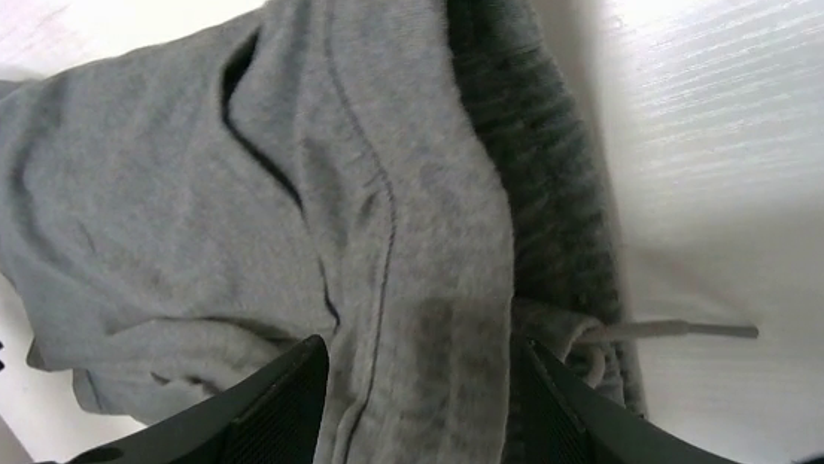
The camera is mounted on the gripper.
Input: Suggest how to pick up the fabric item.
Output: Pinch a raised fold of the soft cloth between the fingers and lift slowly, keeping the loose cord from snagging.
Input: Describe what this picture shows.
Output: A crumpled grey garment with a seam and a cord lies on a whitish surface, with two black gripper fingers reaching in from the bottom edge.
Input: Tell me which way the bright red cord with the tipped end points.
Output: The cord with the tipped end is grey, not bright red, and it points to the right.
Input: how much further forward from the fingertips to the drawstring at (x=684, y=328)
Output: ~1.1 in
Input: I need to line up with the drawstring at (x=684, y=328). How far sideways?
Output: Right by 3.3 in
